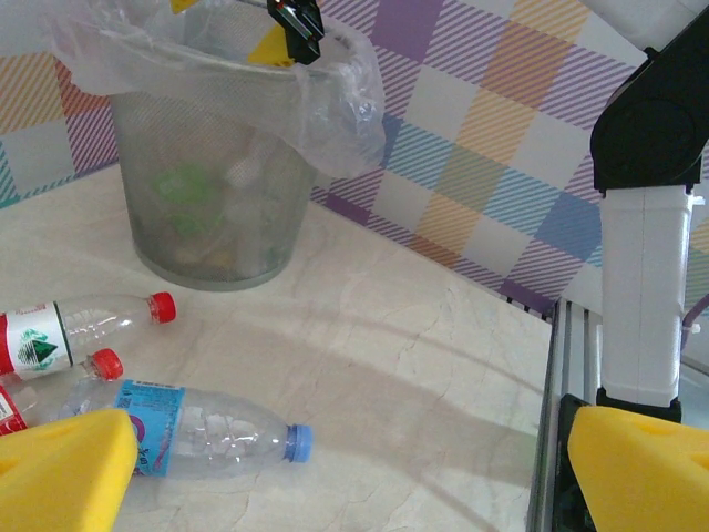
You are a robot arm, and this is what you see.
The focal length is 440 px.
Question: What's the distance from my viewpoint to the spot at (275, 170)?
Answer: 17.5 in

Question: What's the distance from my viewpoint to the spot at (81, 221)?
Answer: 22.2 in

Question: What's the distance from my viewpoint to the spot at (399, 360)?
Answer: 20.7 in

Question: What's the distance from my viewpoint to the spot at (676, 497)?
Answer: 2.6 in

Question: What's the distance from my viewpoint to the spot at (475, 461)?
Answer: 17.7 in

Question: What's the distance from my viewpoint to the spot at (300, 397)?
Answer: 17.9 in

